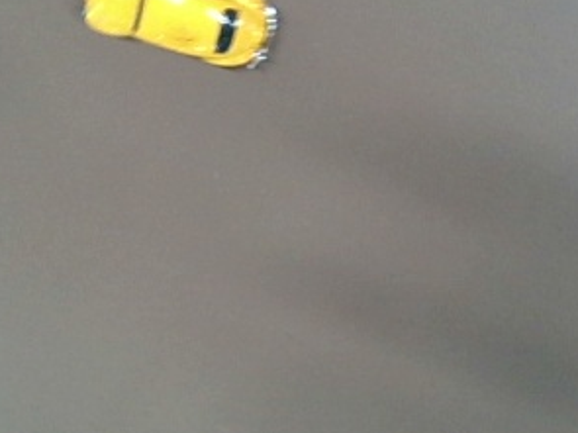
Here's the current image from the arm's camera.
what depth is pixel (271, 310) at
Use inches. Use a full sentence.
The camera is separated from pixel (271, 310) by 20.1 in.
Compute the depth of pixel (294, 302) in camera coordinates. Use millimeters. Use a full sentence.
From the viewpoint of this photo, pixel (294, 302) is 509 mm away.
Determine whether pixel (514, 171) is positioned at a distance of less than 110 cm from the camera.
Yes.
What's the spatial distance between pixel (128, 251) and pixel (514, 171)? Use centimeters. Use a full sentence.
As the crow flies, pixel (128, 251) to pixel (514, 171) is 25.1 cm.
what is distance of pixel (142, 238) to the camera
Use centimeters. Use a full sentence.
Looking through the camera, pixel (142, 238) is about 49.7 cm away.
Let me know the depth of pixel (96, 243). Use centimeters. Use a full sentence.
From the viewpoint of this photo, pixel (96, 243) is 50.0 cm away.
